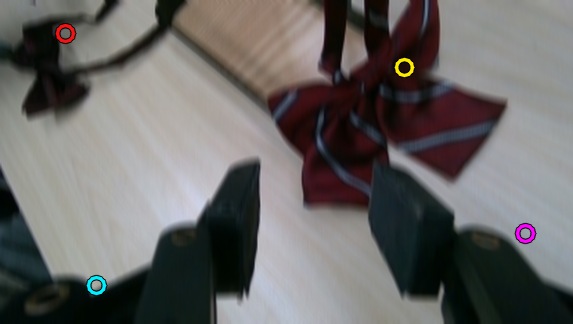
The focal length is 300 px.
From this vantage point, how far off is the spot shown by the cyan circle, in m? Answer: In camera coordinates, the spot shown by the cyan circle has a depth of 0.244 meters.
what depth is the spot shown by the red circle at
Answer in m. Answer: The scene depth at the spot shown by the red circle is 0.345 meters.
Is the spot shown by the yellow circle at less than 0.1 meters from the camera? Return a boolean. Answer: false
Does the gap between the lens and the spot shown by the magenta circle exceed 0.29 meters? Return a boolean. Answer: false
